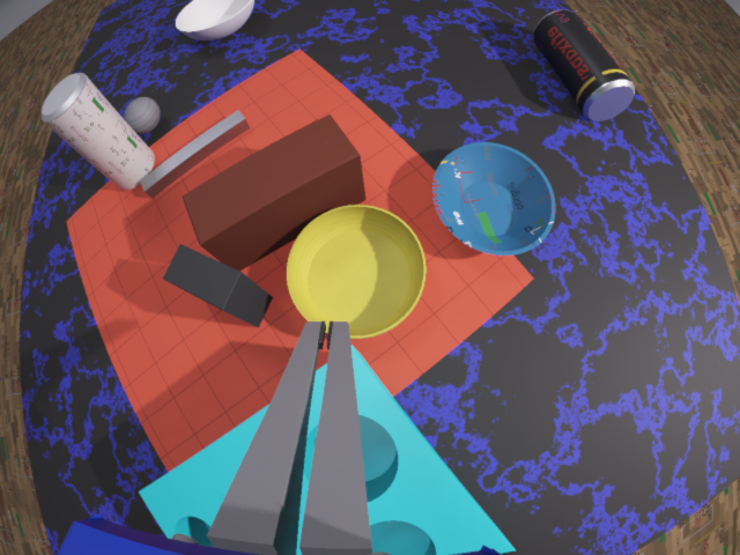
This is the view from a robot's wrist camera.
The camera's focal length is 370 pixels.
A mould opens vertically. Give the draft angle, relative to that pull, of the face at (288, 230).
0°.
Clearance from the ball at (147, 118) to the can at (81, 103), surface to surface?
0.5 inches.
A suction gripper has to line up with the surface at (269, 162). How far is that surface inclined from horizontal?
0°.
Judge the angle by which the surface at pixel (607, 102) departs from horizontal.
90°.
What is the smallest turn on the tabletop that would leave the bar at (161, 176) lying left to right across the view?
36°.
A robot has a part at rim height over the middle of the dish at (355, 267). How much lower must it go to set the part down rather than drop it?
1.0 inches.
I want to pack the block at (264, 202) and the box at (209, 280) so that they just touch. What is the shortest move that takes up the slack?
0.2 inches.
